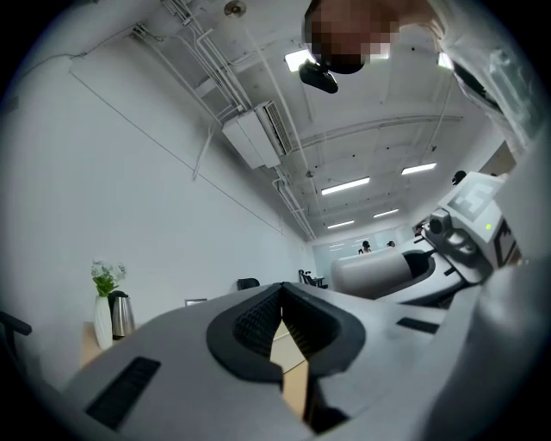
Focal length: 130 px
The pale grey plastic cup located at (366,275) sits 130 mm from the camera.
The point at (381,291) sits 113 mm from the camera.
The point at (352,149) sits 2755 mm from the camera.
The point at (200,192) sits 1281 mm from the camera.
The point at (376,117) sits 1762 mm from the camera.
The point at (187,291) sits 882 mm from the camera.
